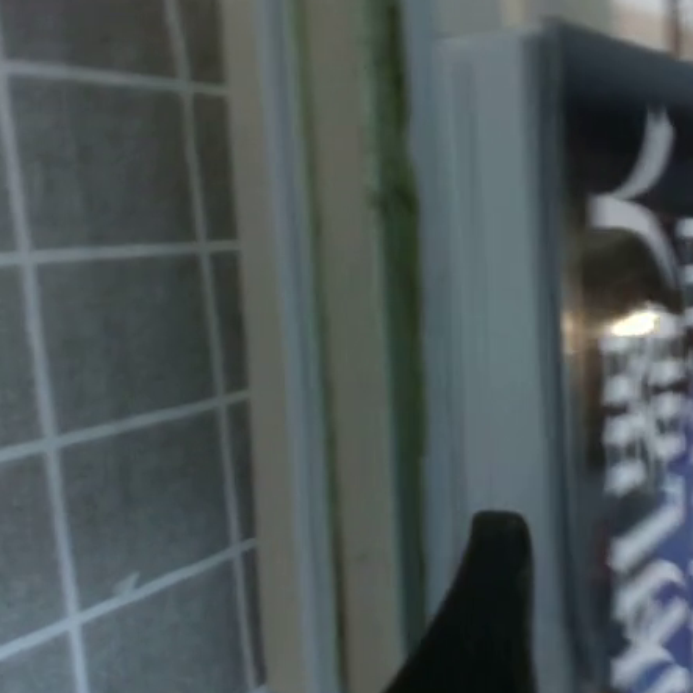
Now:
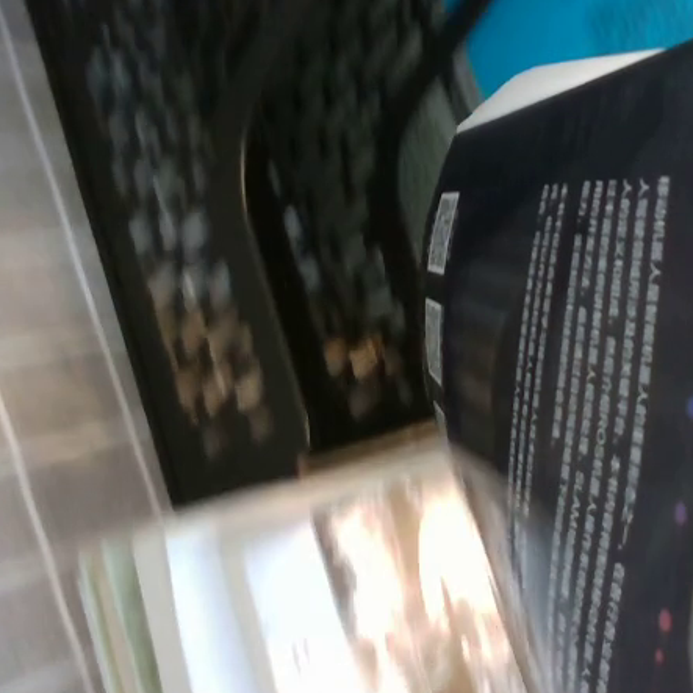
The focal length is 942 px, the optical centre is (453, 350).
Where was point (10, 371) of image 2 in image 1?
out of view
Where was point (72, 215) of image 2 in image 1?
out of view
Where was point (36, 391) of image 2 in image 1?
out of view
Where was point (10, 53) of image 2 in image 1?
out of view
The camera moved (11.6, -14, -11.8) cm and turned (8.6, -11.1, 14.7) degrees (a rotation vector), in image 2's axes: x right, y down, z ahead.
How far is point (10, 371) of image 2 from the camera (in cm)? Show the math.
Same point in image 1: out of view, so can't triangulate
Depth ≈ 38.8 cm
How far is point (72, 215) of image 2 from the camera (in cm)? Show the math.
Same point in image 1: out of view, so can't triangulate
Depth ≈ 42.7 cm
